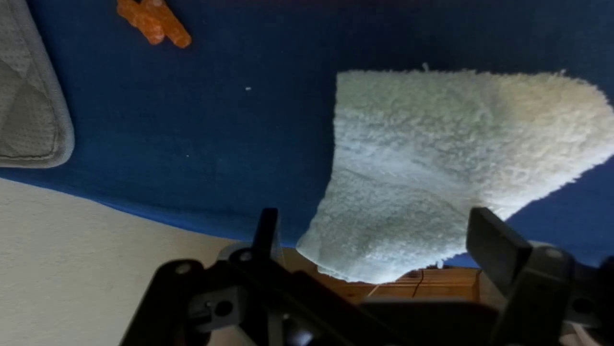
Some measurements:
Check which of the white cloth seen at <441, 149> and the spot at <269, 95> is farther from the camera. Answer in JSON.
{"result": "spot at <269, 95>"}

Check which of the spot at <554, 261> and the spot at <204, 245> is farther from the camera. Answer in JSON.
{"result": "spot at <204, 245>"}

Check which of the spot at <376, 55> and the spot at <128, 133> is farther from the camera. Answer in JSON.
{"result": "spot at <128, 133>"}

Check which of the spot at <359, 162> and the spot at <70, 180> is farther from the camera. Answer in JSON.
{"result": "spot at <70, 180>"}

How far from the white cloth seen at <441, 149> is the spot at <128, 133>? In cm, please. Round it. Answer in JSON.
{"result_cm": 19}

